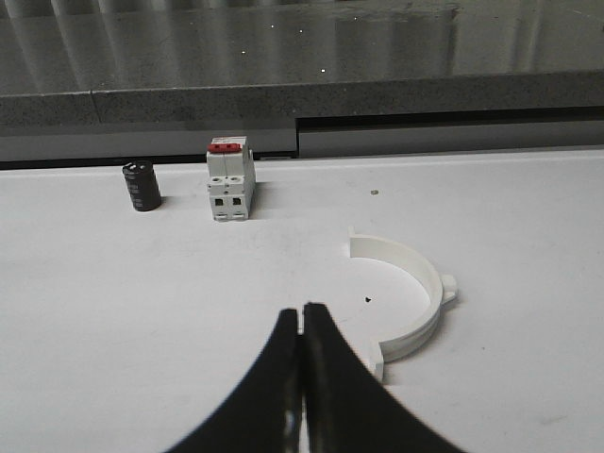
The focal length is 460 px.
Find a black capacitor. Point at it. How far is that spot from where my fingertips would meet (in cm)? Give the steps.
Where the fingertips would meet: at (310, 343), depth ≈ 11.7 cm
Black capacitor: at (142, 183), depth ≈ 47.2 cm
Ahead = object depth - fingertip depth = 47.2 - 11.7 = 35.5 cm
Right of the fingertips ≈ -16.2 cm
Down from the fingertips ≈ -6.4 cm
Straight-line distance = √(ahead² + right² + down²) = √(35.5² + (-16.2)² + (-6.4)²) = 39.5 cm
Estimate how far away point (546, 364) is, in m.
0.30
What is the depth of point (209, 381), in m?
0.30
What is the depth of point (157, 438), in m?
0.27
